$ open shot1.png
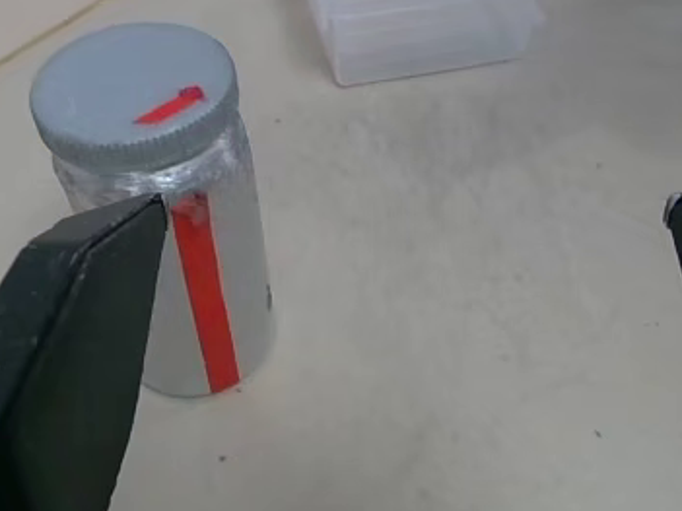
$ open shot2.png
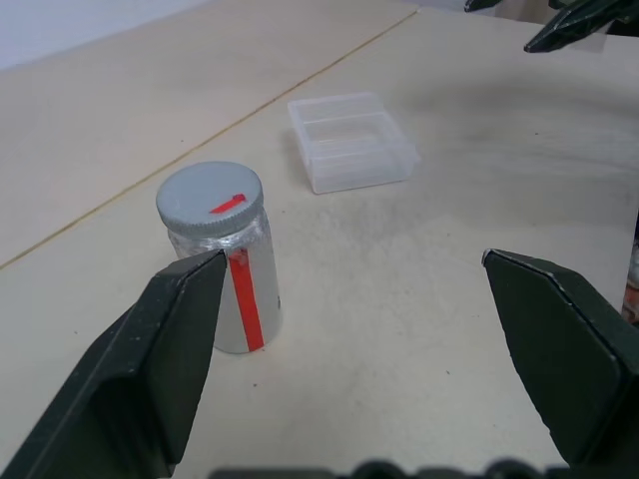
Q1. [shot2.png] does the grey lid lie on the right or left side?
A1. Left

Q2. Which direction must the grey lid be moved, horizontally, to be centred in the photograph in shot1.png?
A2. Right

